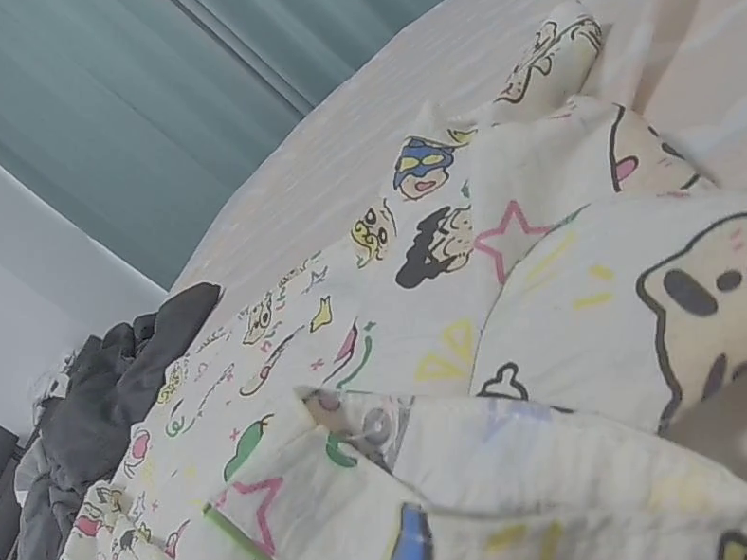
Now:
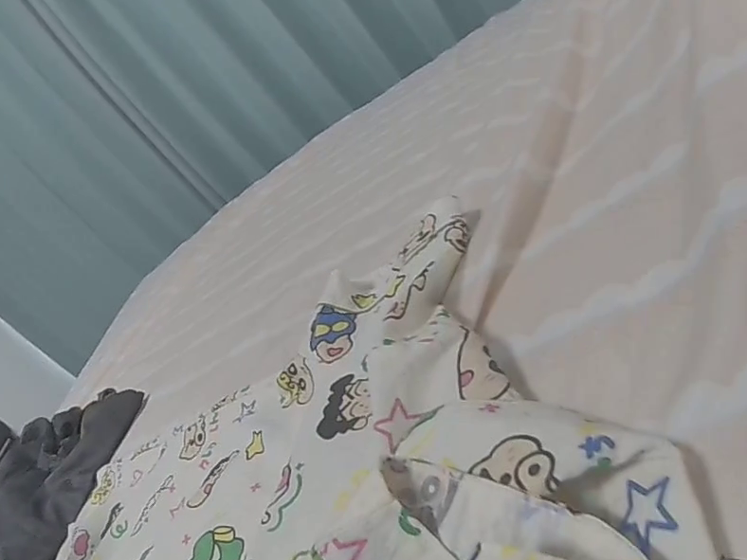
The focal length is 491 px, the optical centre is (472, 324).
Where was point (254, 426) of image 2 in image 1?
[323, 294]
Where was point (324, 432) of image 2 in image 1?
[407, 280]
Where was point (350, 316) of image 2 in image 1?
[445, 149]
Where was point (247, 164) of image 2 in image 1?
[335, 67]
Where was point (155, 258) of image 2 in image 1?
[248, 172]
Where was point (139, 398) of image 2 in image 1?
[215, 291]
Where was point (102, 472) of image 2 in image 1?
[171, 369]
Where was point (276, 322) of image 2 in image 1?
[359, 187]
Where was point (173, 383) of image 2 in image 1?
[249, 272]
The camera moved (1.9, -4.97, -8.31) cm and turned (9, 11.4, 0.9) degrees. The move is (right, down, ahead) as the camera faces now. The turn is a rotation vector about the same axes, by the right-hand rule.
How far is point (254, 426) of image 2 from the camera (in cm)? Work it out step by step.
Match in image 1: (323, 294)
Lens distortion: too large to triangulate
Depth ≈ 34.7 cm
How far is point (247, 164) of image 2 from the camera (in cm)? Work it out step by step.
Match in image 1: (335, 67)
Lens distortion: too large to triangulate
Depth ≈ 160.9 cm
